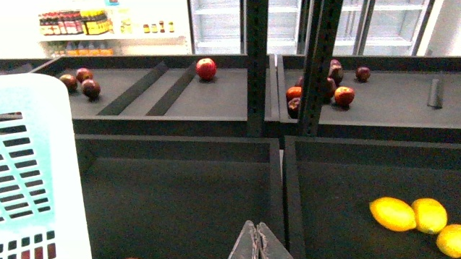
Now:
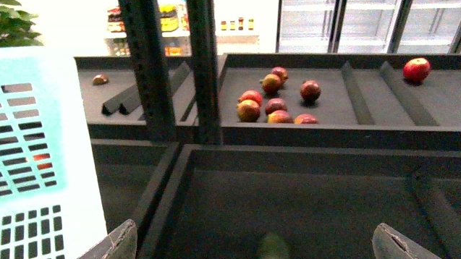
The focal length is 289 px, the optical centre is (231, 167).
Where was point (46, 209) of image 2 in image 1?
[40, 235]
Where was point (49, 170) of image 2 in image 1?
[42, 196]
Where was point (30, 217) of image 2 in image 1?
[23, 245]
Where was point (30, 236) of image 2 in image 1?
out of view
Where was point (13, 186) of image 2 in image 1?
[5, 213]
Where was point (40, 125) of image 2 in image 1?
[32, 151]
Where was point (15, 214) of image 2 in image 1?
[7, 242]
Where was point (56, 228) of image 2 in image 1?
[50, 257]
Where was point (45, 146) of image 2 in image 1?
[38, 173]
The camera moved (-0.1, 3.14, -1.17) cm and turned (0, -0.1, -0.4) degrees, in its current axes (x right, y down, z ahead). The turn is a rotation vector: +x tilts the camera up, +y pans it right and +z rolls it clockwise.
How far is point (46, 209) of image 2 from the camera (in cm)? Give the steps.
Match in image 1: (40, 235)
Lens distortion: small
Without the rotation = (40, 235) rotated by (0, 0.1, 0.4) degrees = (40, 234)
Parallax in y = 234 - 209 = 25 px
Pixels from centre = 234 - 167 = 67 px
Depth = (focal length * move down - pixels from centre * move ahead) / parallax = (289 * 3.14 - 67 * (-1.17)) / 25 = (907.46 - (-78.39)) / 25 = 985.85 / 25 = 39.4 cm
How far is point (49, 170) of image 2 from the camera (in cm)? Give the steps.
Match in image 1: (42, 196)
Lens distortion: small
Without the rotation = (42, 196) rotated by (0, 0.1, 0.4) degrees = (43, 195)
Parallax in y = 195 - 170 = 25 px
Pixels from centre = 195 - 167 = 28 px
Depth = (focal length * move down - pixels from centre * move ahead) / parallax = (289 * 3.14 - 28 * (-1.17)) / 25 = (907.46 - (-32.76)) / 25 = 940.22 / 25 = 37.6 cm
